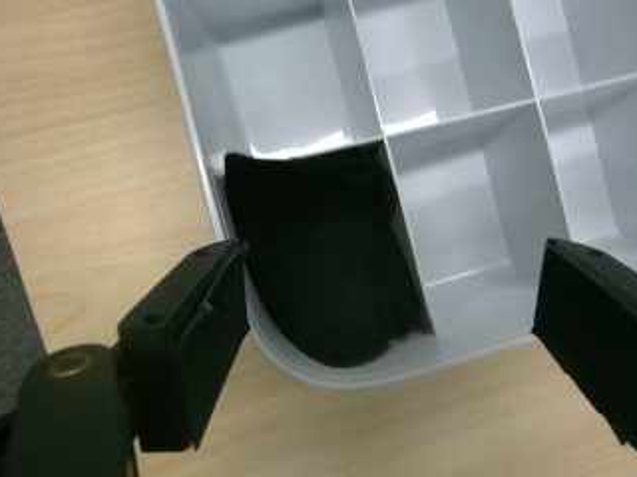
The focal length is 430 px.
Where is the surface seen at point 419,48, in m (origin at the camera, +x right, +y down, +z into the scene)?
(0.050, -0.094, 0.210)

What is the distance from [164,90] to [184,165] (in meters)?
0.04

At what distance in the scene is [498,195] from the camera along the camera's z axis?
20.9cm

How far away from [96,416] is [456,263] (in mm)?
186

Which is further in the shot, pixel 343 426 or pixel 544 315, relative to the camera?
pixel 343 426

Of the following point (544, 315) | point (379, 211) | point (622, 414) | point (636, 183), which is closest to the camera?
point (622, 414)

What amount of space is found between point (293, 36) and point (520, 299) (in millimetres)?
158

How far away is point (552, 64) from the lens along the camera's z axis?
21.5 cm

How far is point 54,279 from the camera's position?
20.3 centimetres

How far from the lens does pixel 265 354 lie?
13.4cm

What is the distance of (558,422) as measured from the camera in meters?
0.22

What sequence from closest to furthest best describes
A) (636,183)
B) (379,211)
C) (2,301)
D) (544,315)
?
(544,315)
(379,211)
(636,183)
(2,301)

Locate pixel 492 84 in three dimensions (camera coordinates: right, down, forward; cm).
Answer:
(7.8, -6.9, 18.7)

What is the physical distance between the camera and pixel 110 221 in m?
0.20

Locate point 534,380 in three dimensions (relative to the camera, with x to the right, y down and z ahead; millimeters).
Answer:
(114, 75, 219)

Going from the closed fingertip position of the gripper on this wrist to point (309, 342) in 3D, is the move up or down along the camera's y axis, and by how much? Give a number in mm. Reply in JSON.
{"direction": "down", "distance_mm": 31}

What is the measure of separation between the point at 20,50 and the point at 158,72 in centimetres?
5.9

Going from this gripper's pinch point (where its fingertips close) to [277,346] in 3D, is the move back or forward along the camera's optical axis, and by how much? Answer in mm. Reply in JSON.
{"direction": "forward", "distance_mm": 27}

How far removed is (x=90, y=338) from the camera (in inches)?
8.04

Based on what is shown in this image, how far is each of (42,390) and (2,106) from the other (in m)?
0.19

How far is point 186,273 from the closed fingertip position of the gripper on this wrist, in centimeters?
5.2

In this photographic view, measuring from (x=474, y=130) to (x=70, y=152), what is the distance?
0.601ft

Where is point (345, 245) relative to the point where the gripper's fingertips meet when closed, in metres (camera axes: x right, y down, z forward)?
(-0.007, -0.004, 0.059)

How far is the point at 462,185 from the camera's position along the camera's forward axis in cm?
21.3

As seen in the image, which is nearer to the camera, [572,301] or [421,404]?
[572,301]

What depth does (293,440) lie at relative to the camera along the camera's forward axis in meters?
0.21

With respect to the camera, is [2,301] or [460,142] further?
[2,301]
